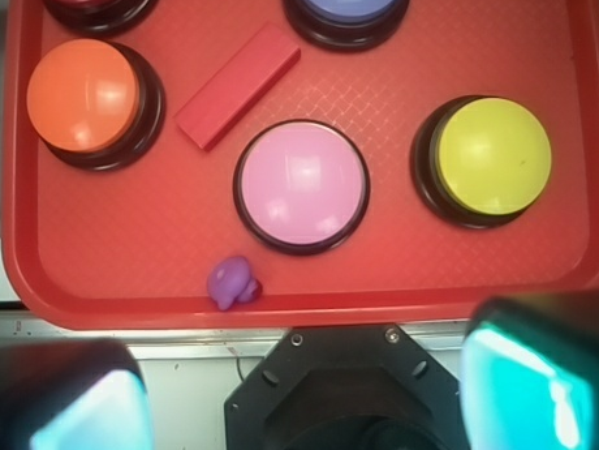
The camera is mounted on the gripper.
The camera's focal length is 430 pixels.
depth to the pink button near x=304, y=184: 254 millimeters
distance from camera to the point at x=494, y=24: 290 millimeters
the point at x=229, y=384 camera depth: 283 millimeters
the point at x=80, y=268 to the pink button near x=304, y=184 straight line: 160 millimeters
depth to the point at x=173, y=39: 290 millimeters
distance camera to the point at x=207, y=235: 285 millimeters
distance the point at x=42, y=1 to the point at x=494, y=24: 321 millimeters
